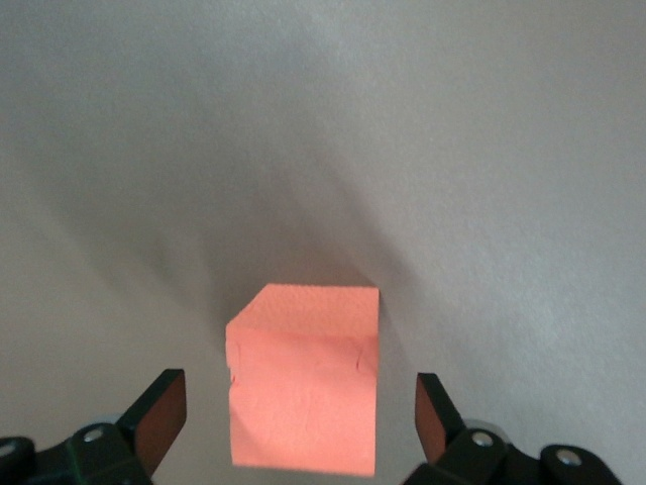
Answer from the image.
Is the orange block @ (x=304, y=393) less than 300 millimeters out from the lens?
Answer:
Yes
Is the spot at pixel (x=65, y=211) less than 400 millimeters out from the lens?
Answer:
Yes
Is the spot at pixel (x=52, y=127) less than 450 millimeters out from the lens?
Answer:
Yes
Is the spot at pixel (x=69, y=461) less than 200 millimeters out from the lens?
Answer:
Yes
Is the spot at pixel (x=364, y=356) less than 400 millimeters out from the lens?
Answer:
Yes
